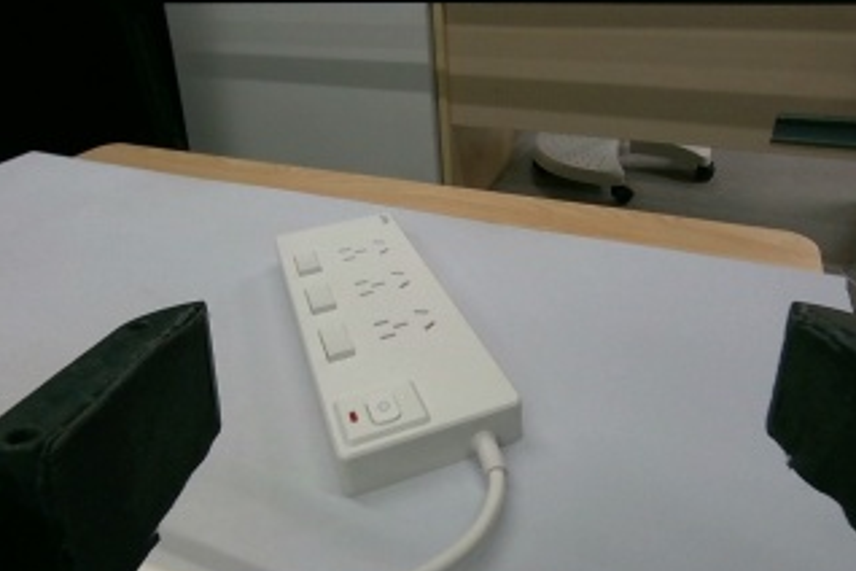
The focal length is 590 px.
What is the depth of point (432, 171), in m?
1.673
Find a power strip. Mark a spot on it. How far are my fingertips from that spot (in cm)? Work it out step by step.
Where the fingertips would meet: at (484, 316), depth ≈ 11.2 cm
Power strip: at (413, 383), depth ≈ 27.8 cm
Forward = object depth - fingertip depth = 27.8 - 11.2 = 16.6 cm
Right of the fingertips ≈ -2.0 cm
Down from the fingertips ≈ 4.2 cm
Straight-line distance = √(forward² + right² + down²) = √(16.6² + (-2.0)² + 4.2²) = 17.2 cm
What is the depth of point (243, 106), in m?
1.813
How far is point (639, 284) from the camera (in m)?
0.381
